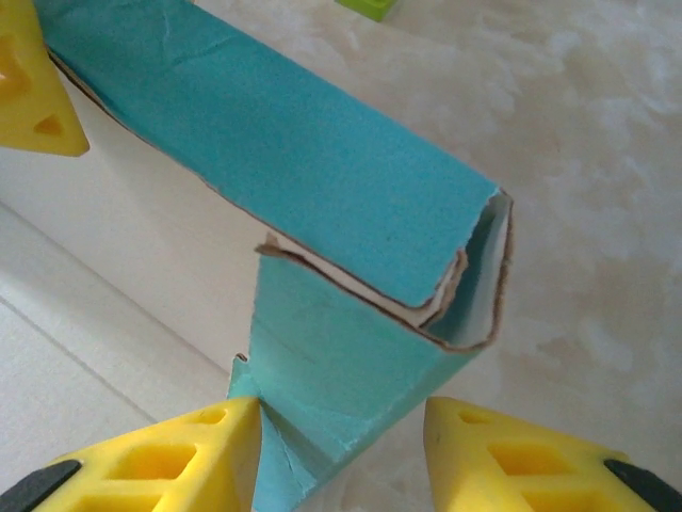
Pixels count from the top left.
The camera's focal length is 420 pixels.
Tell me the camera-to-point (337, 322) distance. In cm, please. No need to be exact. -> 6 cm
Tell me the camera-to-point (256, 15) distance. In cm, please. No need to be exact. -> 23 cm
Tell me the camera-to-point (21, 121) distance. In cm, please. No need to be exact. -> 7 cm
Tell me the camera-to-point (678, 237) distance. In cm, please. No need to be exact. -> 20 cm
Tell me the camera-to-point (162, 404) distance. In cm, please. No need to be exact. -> 16 cm
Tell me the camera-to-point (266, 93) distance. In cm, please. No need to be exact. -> 6 cm
